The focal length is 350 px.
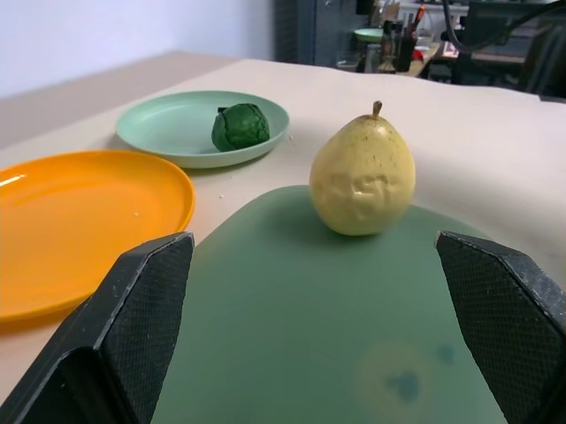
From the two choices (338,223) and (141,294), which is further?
(338,223)

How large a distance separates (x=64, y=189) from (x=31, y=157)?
4.14 inches

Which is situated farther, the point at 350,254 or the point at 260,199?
the point at 260,199

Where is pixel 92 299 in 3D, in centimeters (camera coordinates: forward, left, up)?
(6.4, 3.5, -1.6)

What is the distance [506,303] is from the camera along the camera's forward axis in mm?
70

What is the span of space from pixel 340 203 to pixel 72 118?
1.405ft

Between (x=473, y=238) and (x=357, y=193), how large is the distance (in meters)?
0.13

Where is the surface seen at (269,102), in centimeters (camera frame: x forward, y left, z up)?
(45.2, 1.8, 14.4)

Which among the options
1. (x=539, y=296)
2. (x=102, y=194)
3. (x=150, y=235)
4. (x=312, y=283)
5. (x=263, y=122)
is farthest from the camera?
(x=263, y=122)

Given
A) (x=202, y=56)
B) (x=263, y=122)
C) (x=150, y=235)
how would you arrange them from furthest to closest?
(x=202, y=56)
(x=263, y=122)
(x=150, y=235)

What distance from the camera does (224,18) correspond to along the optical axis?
979 mm

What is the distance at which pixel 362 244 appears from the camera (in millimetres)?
253

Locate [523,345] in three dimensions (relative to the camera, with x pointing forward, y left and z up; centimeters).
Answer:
(6.5, -4.5, -2.5)

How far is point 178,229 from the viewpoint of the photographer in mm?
258

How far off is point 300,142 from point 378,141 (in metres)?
0.20

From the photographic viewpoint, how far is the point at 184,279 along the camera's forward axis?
0.09 meters

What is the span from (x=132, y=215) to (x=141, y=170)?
6.2cm

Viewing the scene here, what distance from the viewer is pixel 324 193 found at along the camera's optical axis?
233 mm

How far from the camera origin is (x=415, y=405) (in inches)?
6.32

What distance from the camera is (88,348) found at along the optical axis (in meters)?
0.06

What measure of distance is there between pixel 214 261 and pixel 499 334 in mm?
192

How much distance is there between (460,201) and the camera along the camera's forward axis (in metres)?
0.30
